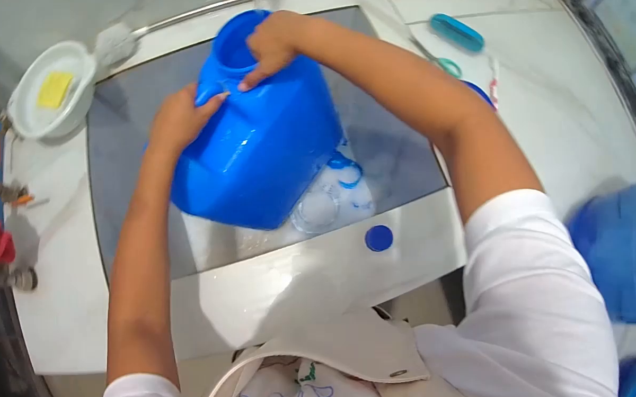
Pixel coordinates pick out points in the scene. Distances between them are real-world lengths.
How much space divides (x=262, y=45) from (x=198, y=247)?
0.629 m

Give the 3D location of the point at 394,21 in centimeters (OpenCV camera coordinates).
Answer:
(15.5, -35.2, 57.2)

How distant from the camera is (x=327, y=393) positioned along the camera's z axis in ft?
0.771

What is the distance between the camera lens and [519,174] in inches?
8.27

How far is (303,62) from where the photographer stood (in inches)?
16.90

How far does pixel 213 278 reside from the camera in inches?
18.13

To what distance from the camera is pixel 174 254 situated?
851 mm

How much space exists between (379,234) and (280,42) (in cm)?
30.0

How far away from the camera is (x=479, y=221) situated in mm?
201

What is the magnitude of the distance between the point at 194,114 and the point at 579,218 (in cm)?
66.1

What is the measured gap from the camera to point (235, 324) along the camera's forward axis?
0.443 meters

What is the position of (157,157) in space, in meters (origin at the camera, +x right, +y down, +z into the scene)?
(-0.192, -0.045, 0.355)

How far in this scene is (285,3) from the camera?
56.1cm

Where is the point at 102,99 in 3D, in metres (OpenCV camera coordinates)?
(-0.440, -0.191, 0.536)

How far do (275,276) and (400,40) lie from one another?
48.3cm

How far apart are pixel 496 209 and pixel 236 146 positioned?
0.362 m

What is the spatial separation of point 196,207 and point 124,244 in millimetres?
149

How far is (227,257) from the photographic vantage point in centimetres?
86.1
